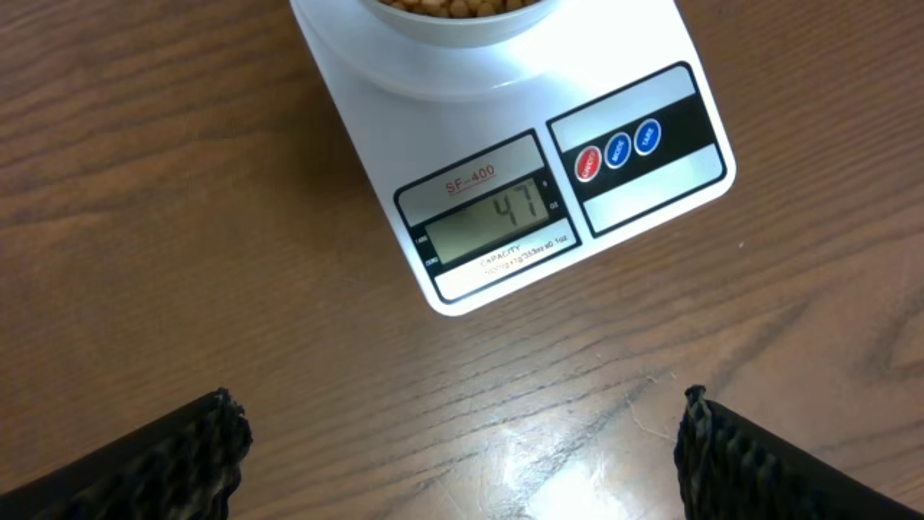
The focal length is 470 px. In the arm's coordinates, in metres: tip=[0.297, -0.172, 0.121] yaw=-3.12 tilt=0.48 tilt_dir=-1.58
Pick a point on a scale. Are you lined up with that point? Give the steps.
Scale: pixel (540, 139)
Where the gripper would land: (459, 337)
Error right in the picture ≈ 0.035 m
Error up in the picture ≈ 0.088 m
Picture right, in the arm's axes = (cos(yaw), sin(yaw)) = (cos(-3.12), sin(-3.12)) = (-1.000, -0.022)
Picture up, in the arm's axes = (-sin(yaw), cos(yaw)) = (0.022, -1.000)
Move = error right * picture right + error up * picture up = 0.035 * (-1.000, -0.022) + 0.088 * (0.022, -1.000) = (-0.033, -0.089) m
Target = tip + move = (0.297, -0.172) + (-0.033, -0.089) = (0.264, -0.261) m
Length of the move = sqrt((-0.033)^2 + (-0.089)^2) = 0.095 m
Lined up (within 0.02 m)? 0.095 >= 0.02, so no
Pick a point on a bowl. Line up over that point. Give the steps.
Bowl: pixel (438, 31)
Where the gripper would land: (459, 337)
Error right in the picture ≈ -0.008 m
Error up in the picture ≈ 0.108 m
Picture right, in the arm's axes = (cos(yaw), sin(yaw)) = (cos(-3.12), sin(-3.12)) = (-1.000, -0.022)
Picture up, in the arm's axes = (-sin(yaw), cos(yaw)) = (0.022, -1.000)
Move = error right * picture right + error up * picture up = -0.008 * (-1.000, -0.022) + 0.108 * (0.022, -1.000) = (0.010, -0.108) m
Target = tip + move = (0.297, -0.172) + (0.010, -0.108) = (0.307, -0.280) m
Length of the move = sqrt(0.010^2 + (-0.108)^2) = 0.108 m
Lined up before moving (within 0.02 m)? 0.108 >= 0.02, so no
